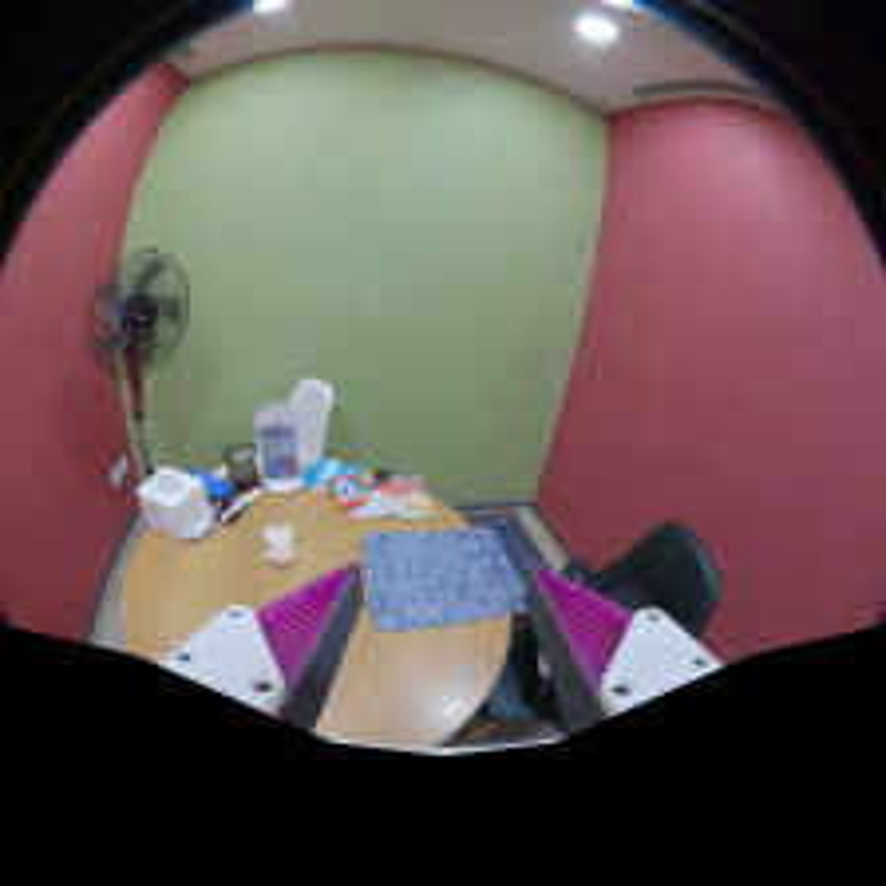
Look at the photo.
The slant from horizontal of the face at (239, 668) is 22°.
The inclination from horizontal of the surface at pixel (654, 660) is 24°.
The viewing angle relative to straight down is 66°.
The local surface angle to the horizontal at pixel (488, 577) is 1°.
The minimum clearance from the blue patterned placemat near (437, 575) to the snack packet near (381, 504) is 80 mm.
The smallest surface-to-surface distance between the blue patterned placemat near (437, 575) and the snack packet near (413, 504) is 68 mm.
